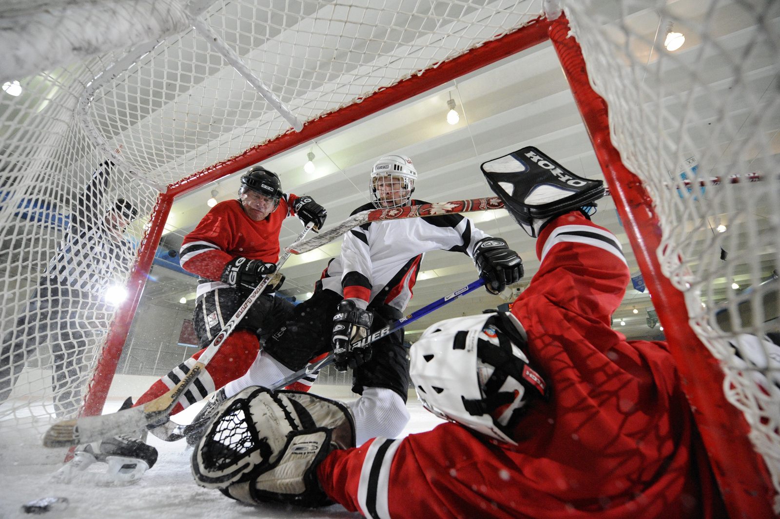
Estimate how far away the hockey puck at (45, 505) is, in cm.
56.9
